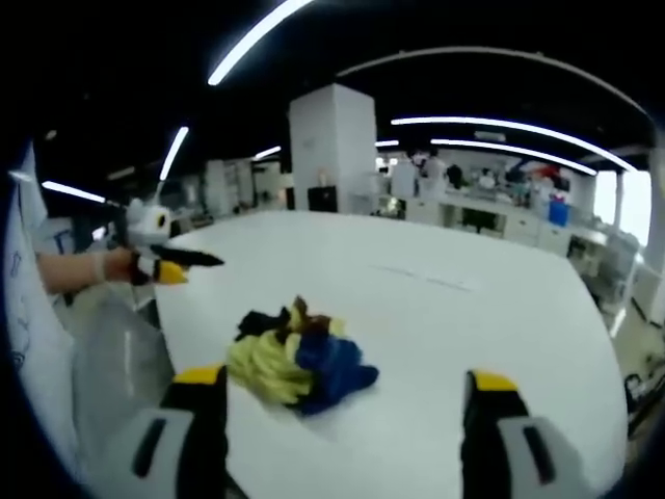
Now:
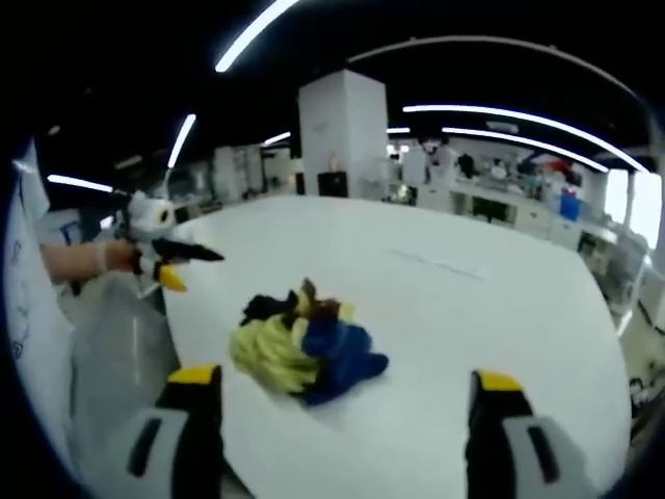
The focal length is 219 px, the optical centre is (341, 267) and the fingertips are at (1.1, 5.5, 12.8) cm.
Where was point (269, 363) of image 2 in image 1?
[265, 377]
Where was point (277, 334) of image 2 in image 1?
[272, 349]
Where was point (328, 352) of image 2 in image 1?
[321, 366]
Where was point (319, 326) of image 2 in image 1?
[311, 341]
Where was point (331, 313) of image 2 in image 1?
[323, 328]
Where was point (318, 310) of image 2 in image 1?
[310, 326]
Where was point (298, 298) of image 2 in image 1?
[290, 315]
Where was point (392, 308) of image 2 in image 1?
[381, 322]
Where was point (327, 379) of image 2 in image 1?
[320, 393]
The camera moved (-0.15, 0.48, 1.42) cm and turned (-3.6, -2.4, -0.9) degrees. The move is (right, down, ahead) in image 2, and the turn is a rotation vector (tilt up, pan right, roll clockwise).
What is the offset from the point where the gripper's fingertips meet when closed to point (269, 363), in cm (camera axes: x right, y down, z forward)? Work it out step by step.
In image 1: (265, 377)
Lens distortion: too large to triangulate
Depth ≈ 23.4 cm
Right of the camera ≈ -8.7 cm
Down from the camera ≈ 11.5 cm
Offset = (right, down, depth) - fingertips = (-8.7, 11.5, 23.4) - (1.1, 5.5, 12.8) = (-9.8, 6.0, 10.6) cm
Between the fingers? no
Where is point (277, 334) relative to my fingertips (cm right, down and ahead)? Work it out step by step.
In image 1: (272, 349)
Lens distortion: small
With the camera's turn undone = (272, 349) rotated by (3.6, 2.4, 0.9) degrees = (282, 332)
Disparity in x = 282 - 277 = 5 px, too small to triangulate
Depth ≈ 25.0 cm
Right of the camera ≈ -7.8 cm
Down from the camera ≈ 8.1 cm
Offset = (right, down, depth) - fingertips = (-7.8, 8.1, 25.0) - (1.1, 5.5, 12.8) = (-8.9, 2.6, 12.2) cm
Between the fingers? no
